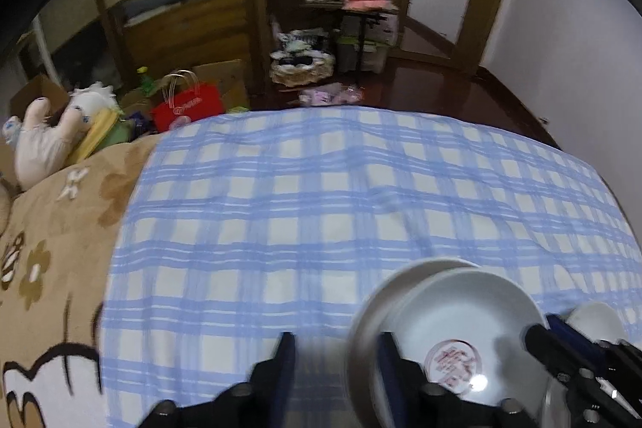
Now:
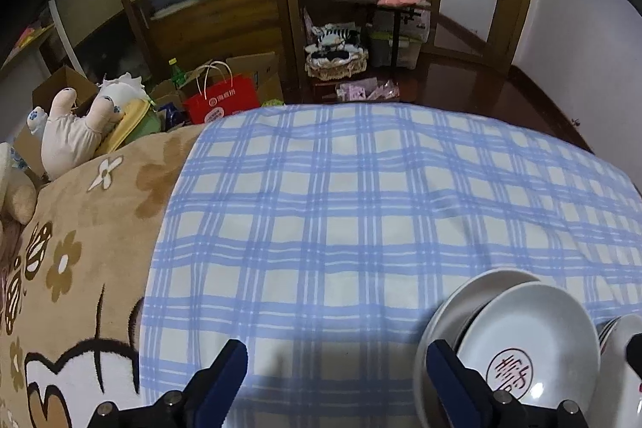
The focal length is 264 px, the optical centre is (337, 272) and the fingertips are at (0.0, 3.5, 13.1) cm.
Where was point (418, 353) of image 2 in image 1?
[355, 347]
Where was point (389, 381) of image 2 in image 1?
[328, 376]
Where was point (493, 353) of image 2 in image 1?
[431, 344]
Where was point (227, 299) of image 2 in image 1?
[174, 300]
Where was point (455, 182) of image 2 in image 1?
[397, 178]
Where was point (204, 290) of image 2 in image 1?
[155, 291]
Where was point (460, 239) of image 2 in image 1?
[401, 234]
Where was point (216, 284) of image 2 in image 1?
[165, 286]
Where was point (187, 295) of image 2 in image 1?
[140, 297]
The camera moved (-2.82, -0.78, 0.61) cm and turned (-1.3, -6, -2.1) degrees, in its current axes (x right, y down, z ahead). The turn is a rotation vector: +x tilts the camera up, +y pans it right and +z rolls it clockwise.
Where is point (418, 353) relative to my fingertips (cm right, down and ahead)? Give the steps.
Same point in image 1: (355, 347)
Lens distortion: too large to triangulate
Depth ≈ 14.5 cm
Right of the camera ≈ 4.8 cm
Down from the camera ≈ 4.8 cm
Offset = (right, down, depth) - fingertips = (4.8, 4.8, 14.5) - (0.0, 3.5, 13.1) = (4.8, 1.3, 1.4) cm
Between the fingers? maybe
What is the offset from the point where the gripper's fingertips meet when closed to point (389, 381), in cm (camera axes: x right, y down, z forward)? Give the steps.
Same point in image 1: (328, 376)
Lens distortion: too large to triangulate
Depth ≈ 17.9 cm
Right of the camera ≈ 3.8 cm
Down from the camera ≈ 8.0 cm
Offset = (right, down, depth) - fingertips = (3.8, 8.0, 17.9) - (0.0, 3.5, 13.1) = (3.8, 4.5, 4.8) cm
Between the fingers? no
